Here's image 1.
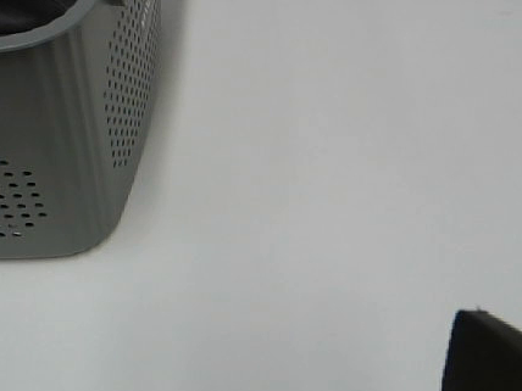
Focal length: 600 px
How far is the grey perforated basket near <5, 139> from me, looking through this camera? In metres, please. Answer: 0.312 m
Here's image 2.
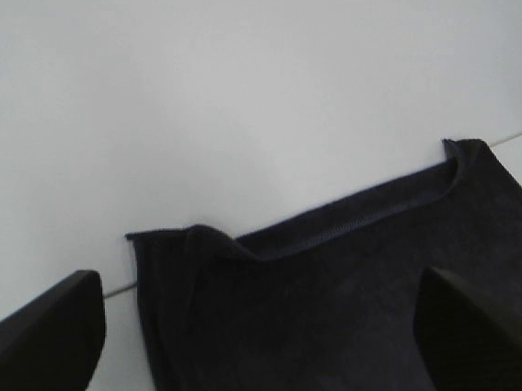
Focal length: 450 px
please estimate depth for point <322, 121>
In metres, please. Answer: 0.379 m
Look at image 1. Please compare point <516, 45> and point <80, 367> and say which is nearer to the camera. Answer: point <80, 367>
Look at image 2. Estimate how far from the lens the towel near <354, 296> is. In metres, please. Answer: 0.327 m
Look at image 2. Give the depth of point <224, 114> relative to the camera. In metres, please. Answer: 0.368 m
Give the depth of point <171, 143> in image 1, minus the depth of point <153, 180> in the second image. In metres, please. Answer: 0.156 m
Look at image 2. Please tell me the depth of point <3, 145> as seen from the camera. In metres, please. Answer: 0.330 m
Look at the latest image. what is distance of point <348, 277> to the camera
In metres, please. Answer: 0.332 m
